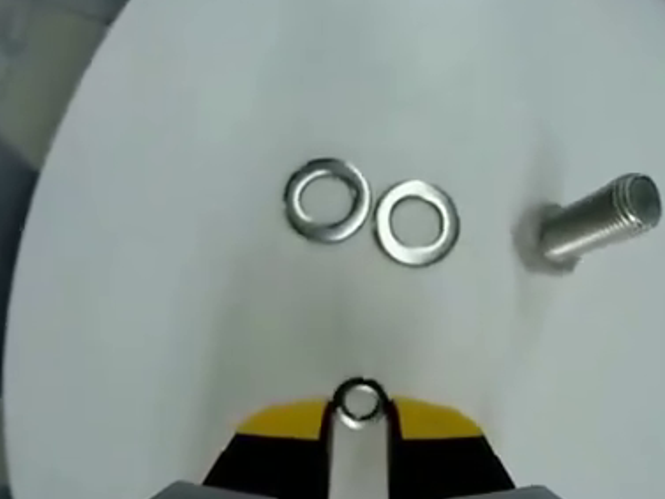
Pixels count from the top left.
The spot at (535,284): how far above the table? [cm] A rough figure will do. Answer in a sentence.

Its height is 0 centimeters.

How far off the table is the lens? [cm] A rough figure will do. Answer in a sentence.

It's 14 centimeters up.

